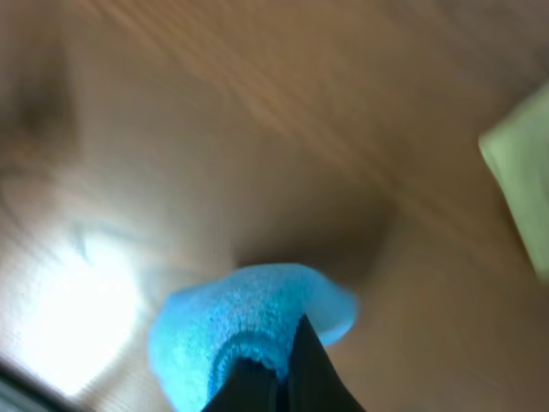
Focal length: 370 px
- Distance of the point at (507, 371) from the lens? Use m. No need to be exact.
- It's 0.43 m away.
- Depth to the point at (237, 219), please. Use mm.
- I'd say 424 mm.
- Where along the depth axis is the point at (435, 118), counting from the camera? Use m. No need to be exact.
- About 0.44 m.
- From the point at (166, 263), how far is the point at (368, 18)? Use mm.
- Close to 373 mm.
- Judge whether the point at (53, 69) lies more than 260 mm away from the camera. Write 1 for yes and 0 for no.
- 1
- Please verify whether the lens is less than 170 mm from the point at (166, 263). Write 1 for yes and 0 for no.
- 0
